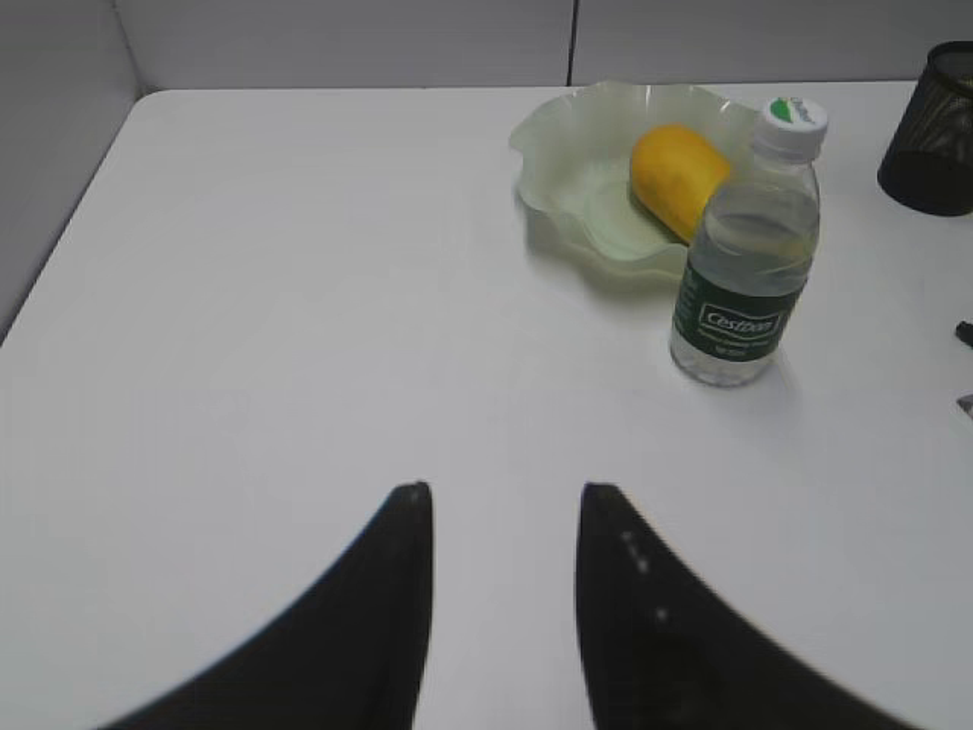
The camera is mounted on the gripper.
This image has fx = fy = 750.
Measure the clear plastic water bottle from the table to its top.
It's 7 in tall.
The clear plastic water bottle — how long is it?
I'd put the clear plastic water bottle at 7 in.
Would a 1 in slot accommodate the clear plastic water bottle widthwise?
Nope.
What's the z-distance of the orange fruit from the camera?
21 in or so.
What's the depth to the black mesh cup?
Somewhere near 22 in.
